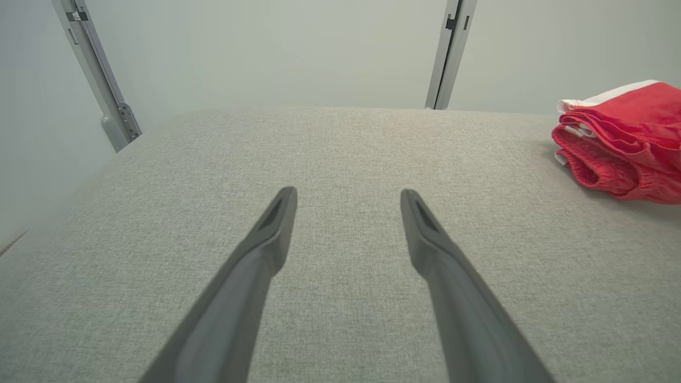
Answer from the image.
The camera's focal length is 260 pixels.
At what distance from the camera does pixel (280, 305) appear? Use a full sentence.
From where the picture was taken, pixel (280, 305) is about 184 millimetres away.
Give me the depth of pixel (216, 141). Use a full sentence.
The range from the camera to pixel (216, 141) is 355 millimetres.
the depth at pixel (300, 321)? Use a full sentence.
The distance from the camera to pixel (300, 321) is 177 millimetres.
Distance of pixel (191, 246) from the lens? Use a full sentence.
The estimated depth of pixel (191, 246) from the camera is 218 millimetres.
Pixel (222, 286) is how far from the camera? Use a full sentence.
The distance between the camera and pixel (222, 286) comes out to 63 millimetres.
